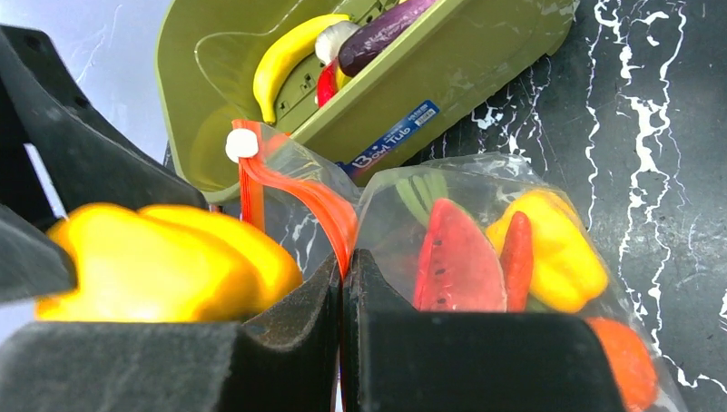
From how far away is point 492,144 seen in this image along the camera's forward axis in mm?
370

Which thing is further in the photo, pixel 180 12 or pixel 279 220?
pixel 279 220

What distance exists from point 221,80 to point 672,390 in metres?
0.519

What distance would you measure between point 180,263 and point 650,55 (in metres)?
0.371

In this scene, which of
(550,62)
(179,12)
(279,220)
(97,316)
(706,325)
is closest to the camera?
(97,316)

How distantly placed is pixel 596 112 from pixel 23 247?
37.1 cm

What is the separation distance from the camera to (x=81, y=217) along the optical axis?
0.120m

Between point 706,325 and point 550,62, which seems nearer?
point 706,325

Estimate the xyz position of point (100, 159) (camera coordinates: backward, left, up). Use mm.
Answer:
(-168, 112, 20)

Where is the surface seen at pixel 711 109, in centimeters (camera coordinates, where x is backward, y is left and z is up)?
(-28.2, -25.4, 7.1)

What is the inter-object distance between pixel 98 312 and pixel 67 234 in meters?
0.026

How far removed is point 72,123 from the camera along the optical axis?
0.167 metres

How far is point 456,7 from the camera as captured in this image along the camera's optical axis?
0.232 m

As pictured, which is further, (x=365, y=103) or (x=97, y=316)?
(x=365, y=103)

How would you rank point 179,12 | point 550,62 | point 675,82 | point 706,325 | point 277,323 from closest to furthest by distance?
1. point 277,323
2. point 706,325
3. point 675,82
4. point 550,62
5. point 179,12

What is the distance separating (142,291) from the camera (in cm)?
10.8

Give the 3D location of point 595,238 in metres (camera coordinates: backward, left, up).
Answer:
(-0.306, -0.184, -0.026)

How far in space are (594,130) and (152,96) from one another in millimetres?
700

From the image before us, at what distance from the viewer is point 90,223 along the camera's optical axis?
0.118 metres

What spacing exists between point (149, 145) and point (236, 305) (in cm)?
69.8

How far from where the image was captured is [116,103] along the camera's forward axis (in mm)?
666

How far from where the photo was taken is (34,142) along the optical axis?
0.584 feet

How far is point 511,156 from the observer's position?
0.356 metres
